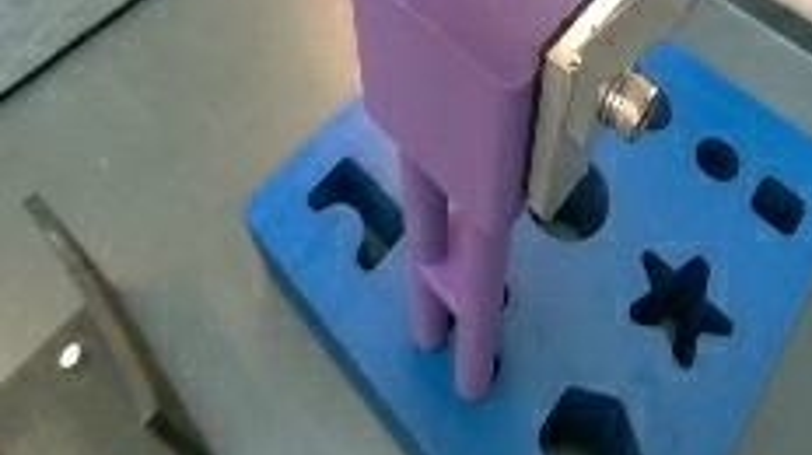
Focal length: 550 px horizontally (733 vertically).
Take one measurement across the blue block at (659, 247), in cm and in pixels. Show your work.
Actual span: about 23.9 cm
Edge pixels: (406, 443), (802, 137)
Span in the image = sqrt((802 - 406)^2 + (443 - 137)^2) = 500 px
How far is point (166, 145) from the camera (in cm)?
37.3
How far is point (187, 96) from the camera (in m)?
0.39
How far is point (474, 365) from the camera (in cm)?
20.7
